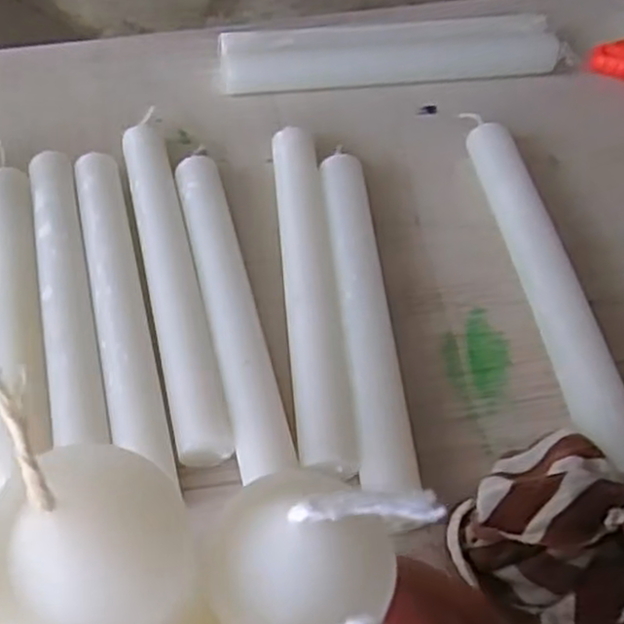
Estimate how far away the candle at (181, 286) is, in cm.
46.2
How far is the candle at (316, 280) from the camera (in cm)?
45.0
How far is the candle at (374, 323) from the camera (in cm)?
44.0
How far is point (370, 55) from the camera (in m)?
0.548
